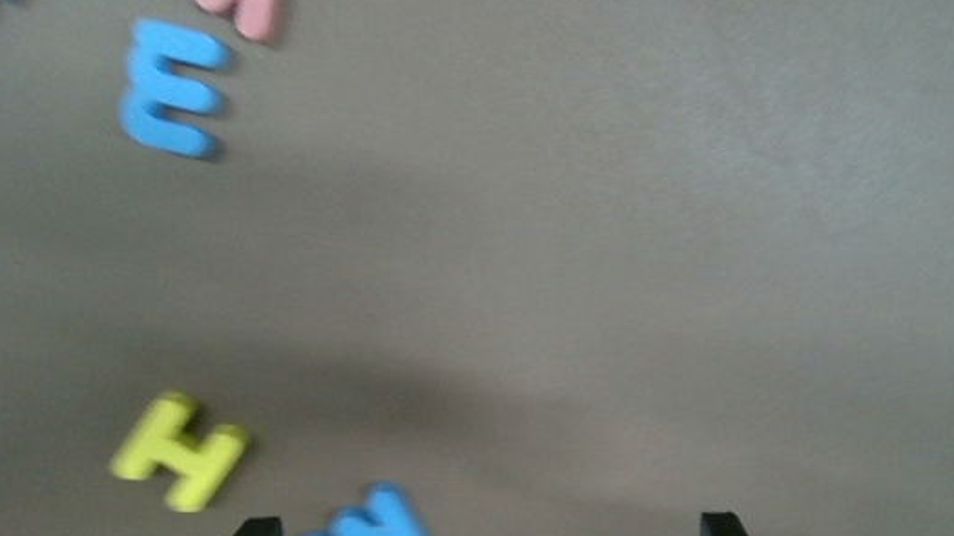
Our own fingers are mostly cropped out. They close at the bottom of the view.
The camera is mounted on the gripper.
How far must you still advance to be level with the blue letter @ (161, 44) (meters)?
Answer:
0.062 meters.
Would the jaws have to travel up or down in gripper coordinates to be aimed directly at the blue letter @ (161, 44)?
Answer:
Up.
